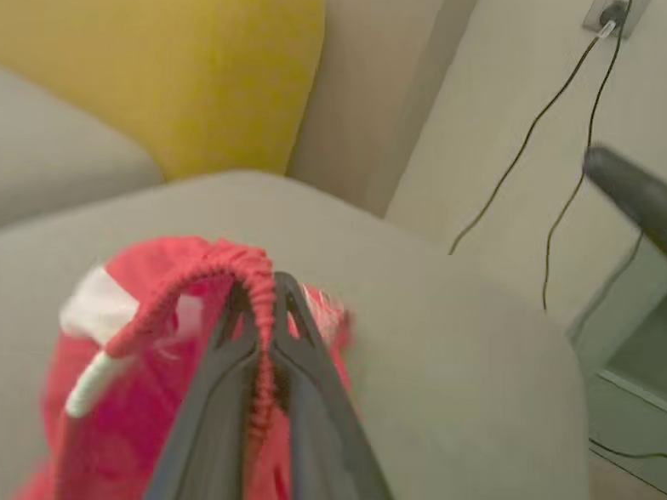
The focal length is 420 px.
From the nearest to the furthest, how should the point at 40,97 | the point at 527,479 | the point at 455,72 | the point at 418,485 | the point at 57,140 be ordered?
the point at 418,485, the point at 527,479, the point at 57,140, the point at 40,97, the point at 455,72

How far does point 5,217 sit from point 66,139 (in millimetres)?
155

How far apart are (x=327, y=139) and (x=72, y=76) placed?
514mm

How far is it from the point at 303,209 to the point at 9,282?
0.334 m

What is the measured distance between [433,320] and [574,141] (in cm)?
69.4

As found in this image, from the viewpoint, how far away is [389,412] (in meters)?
0.287

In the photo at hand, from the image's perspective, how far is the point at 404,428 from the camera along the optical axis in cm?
28.2

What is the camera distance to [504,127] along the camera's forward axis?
3.130 ft

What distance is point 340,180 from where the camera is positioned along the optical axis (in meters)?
0.920

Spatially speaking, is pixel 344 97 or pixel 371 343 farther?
pixel 344 97

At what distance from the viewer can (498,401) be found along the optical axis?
0.352 metres

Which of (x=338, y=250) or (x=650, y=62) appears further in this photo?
(x=650, y=62)

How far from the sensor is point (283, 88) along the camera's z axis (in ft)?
2.590

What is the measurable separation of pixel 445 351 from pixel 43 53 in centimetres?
87.7

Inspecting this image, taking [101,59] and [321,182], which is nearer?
[101,59]

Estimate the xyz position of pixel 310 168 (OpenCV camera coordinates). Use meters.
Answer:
(-0.054, -0.181, 0.933)

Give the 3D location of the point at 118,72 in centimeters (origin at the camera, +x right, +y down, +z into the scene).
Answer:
(-36.2, -30.4, 65.6)

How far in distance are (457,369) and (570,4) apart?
31.90 inches

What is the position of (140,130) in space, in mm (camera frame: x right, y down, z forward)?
(-328, -206, 670)

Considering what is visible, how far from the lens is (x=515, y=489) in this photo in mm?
287

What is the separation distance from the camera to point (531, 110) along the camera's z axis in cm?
92.6

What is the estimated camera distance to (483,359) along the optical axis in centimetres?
39.3

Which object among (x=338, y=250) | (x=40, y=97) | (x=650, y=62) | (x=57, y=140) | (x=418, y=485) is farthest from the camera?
(x=650, y=62)
